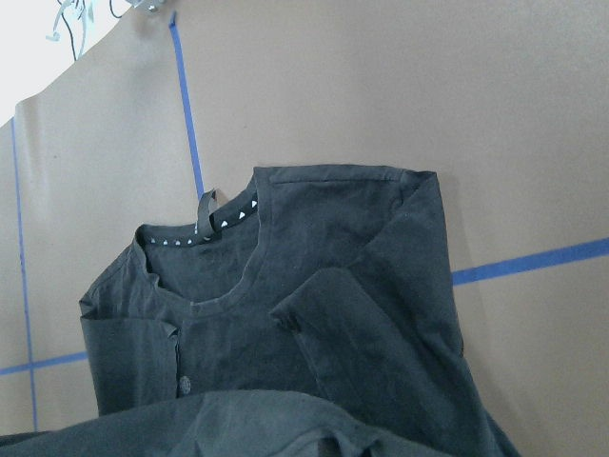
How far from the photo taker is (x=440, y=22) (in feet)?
1.09

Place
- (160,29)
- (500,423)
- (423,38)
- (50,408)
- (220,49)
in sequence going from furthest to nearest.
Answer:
(50,408)
(160,29)
(220,49)
(423,38)
(500,423)

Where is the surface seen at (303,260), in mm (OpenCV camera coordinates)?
(-2, 29, 387)

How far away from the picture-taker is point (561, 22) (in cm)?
28.7

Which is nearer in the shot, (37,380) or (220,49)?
(220,49)

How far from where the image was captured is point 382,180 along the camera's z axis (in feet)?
1.14

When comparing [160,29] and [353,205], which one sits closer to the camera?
[353,205]

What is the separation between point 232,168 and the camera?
44.3cm

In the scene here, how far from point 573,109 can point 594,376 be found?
16.7 cm

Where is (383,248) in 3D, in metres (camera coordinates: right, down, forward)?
(0.060, 0.016, 0.335)

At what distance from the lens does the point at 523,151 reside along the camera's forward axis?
0.972ft

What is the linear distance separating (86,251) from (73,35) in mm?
487

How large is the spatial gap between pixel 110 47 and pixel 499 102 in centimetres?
49.4

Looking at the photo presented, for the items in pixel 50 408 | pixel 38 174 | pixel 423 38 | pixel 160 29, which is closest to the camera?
pixel 423 38

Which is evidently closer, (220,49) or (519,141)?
(519,141)

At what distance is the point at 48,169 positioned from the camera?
64.8cm

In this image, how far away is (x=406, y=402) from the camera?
0.32 metres

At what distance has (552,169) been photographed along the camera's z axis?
0.29 m

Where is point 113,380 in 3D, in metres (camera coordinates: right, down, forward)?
(-0.231, 0.184, 0.528)

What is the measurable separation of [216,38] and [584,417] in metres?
0.46

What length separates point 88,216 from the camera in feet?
1.92

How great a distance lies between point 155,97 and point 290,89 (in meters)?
0.20

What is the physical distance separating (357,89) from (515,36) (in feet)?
0.40
